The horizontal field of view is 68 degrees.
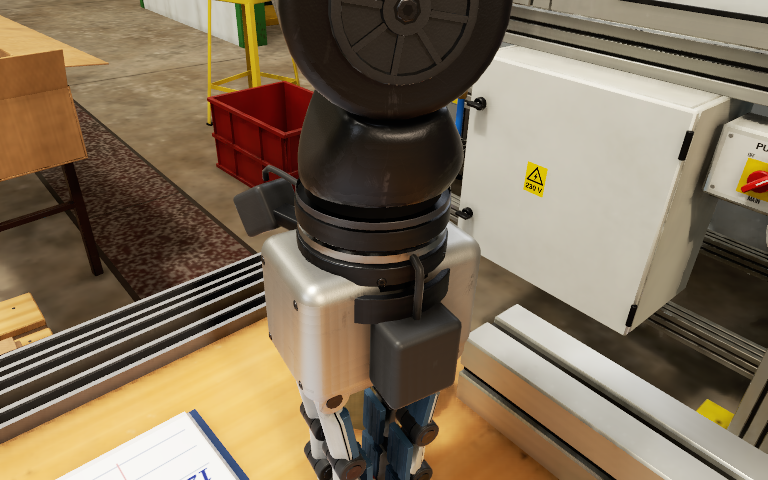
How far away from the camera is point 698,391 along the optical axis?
1.490m

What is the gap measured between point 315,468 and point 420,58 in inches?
9.22

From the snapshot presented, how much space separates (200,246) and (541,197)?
127.4cm

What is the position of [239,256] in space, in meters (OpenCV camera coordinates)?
(-0.496, 0.057, 1.970)

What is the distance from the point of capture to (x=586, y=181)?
1.110 metres

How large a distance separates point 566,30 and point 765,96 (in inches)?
15.67

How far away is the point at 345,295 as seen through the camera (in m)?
0.217

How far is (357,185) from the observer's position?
19.2 cm

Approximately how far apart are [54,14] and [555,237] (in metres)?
5.829

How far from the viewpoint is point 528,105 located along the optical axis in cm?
115.6

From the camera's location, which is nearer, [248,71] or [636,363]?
[636,363]

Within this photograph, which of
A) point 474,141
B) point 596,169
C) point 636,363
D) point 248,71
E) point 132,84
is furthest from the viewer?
point 132,84

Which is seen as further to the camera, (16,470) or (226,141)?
(226,141)

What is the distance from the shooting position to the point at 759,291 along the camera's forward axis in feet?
6.160

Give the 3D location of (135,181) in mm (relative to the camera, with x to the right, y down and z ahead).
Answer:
(-1057, -249, 2440)

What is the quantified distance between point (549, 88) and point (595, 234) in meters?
0.299

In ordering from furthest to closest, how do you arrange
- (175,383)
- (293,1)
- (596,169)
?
(596,169), (175,383), (293,1)

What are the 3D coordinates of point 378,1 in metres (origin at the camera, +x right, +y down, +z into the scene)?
(-0.002, -0.066, 0.159)

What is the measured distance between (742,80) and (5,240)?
222.0 centimetres

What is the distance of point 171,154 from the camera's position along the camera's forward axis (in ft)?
8.844

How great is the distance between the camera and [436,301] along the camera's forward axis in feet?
0.772

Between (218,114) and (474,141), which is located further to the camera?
(218,114)

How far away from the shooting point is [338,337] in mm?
225
